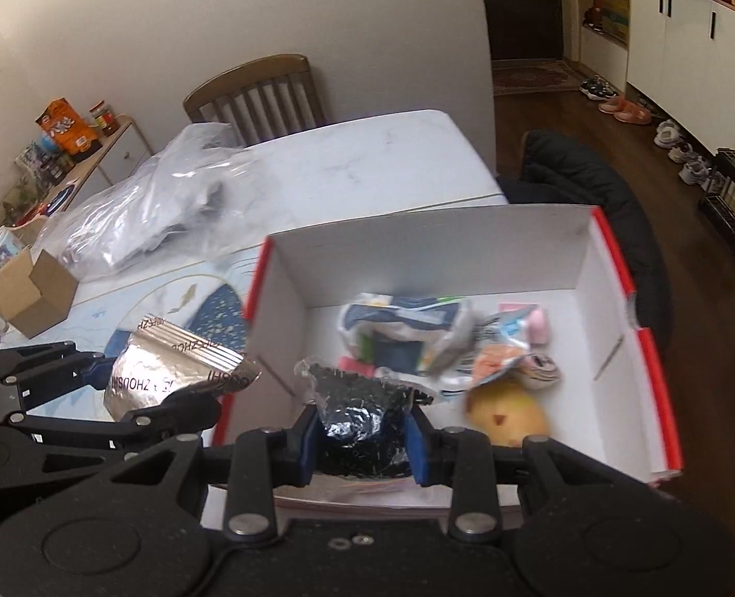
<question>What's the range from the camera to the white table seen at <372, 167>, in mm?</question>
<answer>545</answer>
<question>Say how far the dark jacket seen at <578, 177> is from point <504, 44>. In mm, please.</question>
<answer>2695</answer>
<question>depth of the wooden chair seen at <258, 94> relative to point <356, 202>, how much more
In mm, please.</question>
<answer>662</answer>
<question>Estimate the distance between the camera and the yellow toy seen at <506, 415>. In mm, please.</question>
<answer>247</answer>
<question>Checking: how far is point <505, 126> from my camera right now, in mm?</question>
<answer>1893</answer>
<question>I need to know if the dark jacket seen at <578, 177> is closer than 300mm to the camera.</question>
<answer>no</answer>
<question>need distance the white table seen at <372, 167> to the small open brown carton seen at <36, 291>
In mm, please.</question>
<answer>592</answer>
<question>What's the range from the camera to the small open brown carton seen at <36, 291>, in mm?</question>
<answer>468</answer>
